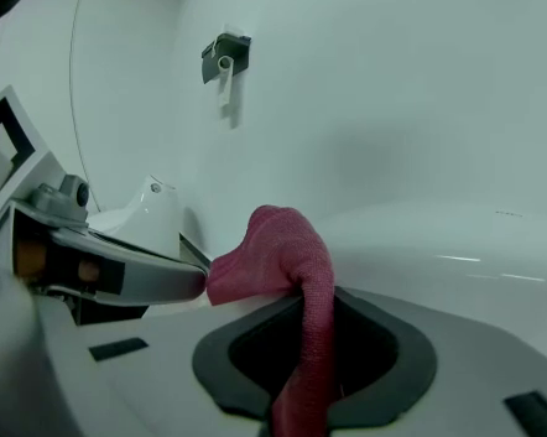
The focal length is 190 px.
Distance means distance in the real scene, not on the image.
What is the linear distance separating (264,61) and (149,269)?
0.616m

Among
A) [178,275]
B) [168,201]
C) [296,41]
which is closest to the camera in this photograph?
[178,275]

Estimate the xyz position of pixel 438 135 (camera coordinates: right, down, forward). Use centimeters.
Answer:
(27.4, -13.7, 21.6)

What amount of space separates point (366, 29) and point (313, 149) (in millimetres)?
300

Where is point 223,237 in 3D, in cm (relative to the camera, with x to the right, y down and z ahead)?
(-24.3, 9.1, 92.7)

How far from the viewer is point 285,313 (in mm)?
81

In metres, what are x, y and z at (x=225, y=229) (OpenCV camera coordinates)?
(-0.219, 0.052, 0.881)

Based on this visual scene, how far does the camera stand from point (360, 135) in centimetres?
32.6

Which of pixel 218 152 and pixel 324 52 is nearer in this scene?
pixel 324 52

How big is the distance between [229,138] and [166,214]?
50.7 cm

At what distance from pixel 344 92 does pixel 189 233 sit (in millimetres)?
1333

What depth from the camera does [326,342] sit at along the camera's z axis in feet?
0.284

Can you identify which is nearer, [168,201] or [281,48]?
[281,48]

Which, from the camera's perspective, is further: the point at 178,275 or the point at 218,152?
the point at 218,152

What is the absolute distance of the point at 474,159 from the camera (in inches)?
7.15

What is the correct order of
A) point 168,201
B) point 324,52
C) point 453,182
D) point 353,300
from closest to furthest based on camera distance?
point 353,300 < point 453,182 < point 324,52 < point 168,201

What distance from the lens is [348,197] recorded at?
1.274ft

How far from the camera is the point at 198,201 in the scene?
1063 mm

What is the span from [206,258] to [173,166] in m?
0.678

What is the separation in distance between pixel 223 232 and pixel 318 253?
84.9 centimetres

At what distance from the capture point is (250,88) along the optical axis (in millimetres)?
531

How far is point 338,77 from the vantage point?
31.9 centimetres

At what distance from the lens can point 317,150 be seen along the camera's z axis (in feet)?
1.364
